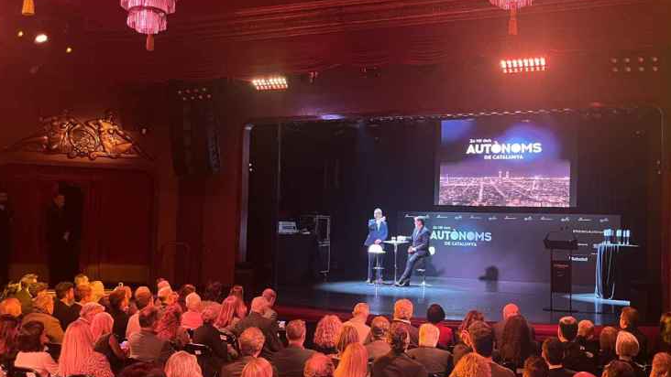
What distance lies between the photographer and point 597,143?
1291 centimetres

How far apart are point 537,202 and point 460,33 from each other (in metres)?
5.60

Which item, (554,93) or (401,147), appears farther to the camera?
(401,147)

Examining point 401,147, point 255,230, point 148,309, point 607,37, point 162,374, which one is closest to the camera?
point 162,374

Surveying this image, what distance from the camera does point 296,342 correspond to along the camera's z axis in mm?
4848

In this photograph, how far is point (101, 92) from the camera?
10821 millimetres

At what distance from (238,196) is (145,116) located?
2.00m

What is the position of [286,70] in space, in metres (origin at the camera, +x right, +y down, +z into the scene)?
(-0.65, -1.58, 9.26)

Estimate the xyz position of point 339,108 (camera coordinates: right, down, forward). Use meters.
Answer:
(0.07, -1.20, 10.35)

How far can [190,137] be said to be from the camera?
1061 cm

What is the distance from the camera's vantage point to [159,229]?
11.3 metres

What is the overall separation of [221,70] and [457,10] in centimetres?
349

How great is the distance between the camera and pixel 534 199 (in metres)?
12.9

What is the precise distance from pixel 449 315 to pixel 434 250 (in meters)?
5.02

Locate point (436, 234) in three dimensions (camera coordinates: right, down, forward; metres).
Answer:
(2.13, 0.97, 14.38)

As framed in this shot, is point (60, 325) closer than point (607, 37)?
Yes

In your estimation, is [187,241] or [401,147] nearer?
[187,241]

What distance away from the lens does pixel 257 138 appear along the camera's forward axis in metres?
11.9

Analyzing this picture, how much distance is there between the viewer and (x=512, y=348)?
530cm

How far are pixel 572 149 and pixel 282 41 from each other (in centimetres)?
621

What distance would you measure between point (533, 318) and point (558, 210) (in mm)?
4543

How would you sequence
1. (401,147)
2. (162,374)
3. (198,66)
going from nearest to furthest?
(162,374) < (198,66) < (401,147)

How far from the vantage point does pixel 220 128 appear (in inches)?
439
